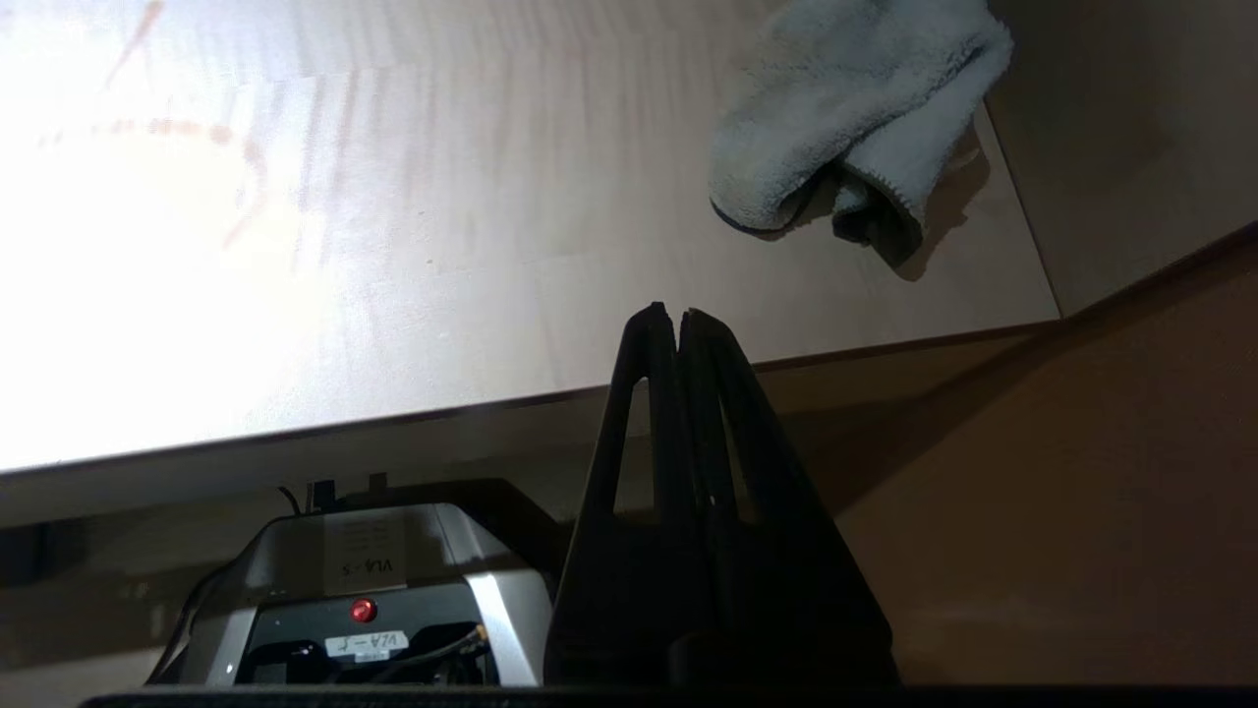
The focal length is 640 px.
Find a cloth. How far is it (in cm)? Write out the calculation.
Position in the image: (856, 108)
Edges: (753, 61), (951, 157)
Span in the image = √((951 − 753)² + (157 − 61)²) = 220 px
Physical span ≈ 10.1 cm
Distance from the camera = focal length × physical span ÷ span in the image = 640 × 10.1 ÷ 220 = 29.4 cm
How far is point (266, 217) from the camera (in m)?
0.331
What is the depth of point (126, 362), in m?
0.309
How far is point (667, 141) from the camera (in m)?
0.343
